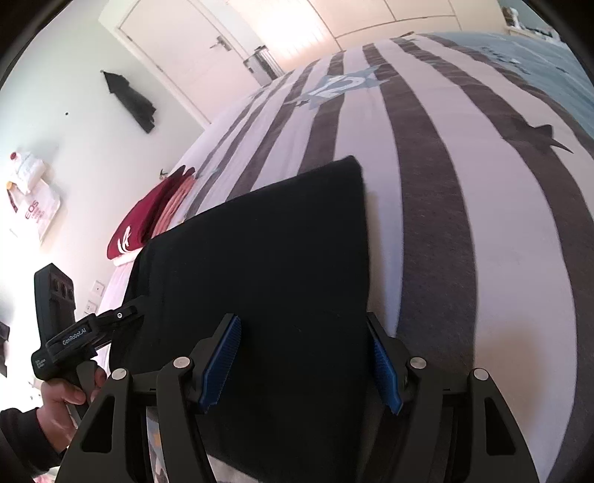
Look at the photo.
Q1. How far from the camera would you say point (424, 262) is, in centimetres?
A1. 10.3 cm.

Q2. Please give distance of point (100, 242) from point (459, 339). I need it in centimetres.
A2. 187.5 cm.

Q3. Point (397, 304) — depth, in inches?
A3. 4.0 in.

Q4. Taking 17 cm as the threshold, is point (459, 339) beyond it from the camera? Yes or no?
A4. No.

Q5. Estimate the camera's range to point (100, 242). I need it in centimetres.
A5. 121.2 cm.

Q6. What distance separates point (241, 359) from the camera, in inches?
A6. 4.6 in.

